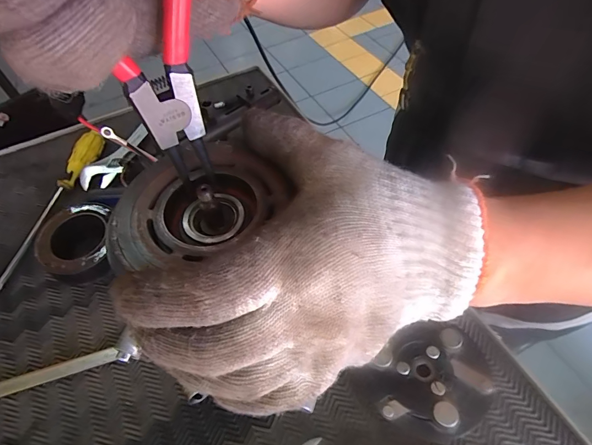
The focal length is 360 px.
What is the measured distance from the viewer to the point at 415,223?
16.4 centimetres

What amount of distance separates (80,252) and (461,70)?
41.1 cm

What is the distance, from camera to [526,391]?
302 millimetres

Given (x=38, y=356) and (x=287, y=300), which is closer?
(x=287, y=300)

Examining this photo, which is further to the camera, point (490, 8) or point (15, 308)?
point (15, 308)

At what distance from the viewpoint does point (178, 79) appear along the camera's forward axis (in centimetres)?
15.3

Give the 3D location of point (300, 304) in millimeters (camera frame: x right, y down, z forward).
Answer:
(2, 33, 143)

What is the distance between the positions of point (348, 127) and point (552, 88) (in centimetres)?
171.6

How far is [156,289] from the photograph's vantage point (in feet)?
0.45

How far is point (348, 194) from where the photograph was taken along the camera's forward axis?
16.2 centimetres

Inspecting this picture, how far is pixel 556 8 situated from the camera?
7.06 inches

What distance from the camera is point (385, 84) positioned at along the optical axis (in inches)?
80.22

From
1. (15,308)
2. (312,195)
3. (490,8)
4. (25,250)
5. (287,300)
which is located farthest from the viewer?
(25,250)

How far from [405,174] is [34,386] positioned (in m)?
0.37

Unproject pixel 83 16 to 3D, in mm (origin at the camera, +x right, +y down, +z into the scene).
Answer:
(-65, -63, 111)

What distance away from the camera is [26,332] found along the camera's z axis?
354 millimetres

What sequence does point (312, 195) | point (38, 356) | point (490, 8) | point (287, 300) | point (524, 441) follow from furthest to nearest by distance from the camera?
point (38, 356) → point (524, 441) → point (490, 8) → point (312, 195) → point (287, 300)

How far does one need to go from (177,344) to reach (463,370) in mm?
252

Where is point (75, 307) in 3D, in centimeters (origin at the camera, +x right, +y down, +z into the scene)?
(-23.6, 9.1, 37.2)

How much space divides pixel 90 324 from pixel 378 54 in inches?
85.41

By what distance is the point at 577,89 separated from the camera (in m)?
0.20

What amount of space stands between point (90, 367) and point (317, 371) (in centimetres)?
27.5

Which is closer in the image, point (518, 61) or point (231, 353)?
point (231, 353)
